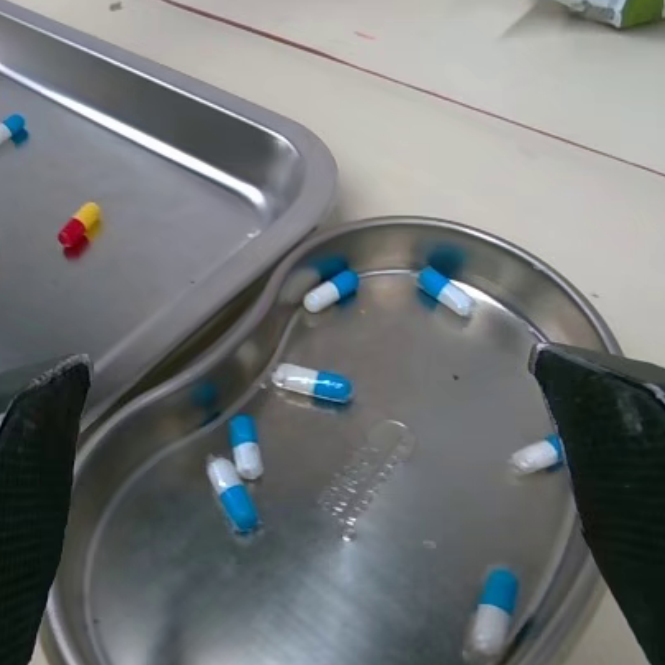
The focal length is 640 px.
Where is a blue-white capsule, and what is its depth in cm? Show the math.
Position in the image: (433, 282)
Opposite edges: (419, 274), (471, 309)
Size in pixels = √((471 - 419)² + (309 - 274)²) = 63 px
Physical size ≈ 2.1 cm
Depth = focal length · physical size / size in pixels = 640 · 2.1 / 63 = 21.3 cm
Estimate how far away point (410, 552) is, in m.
0.162
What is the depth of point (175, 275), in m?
0.231
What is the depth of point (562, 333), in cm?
19.1
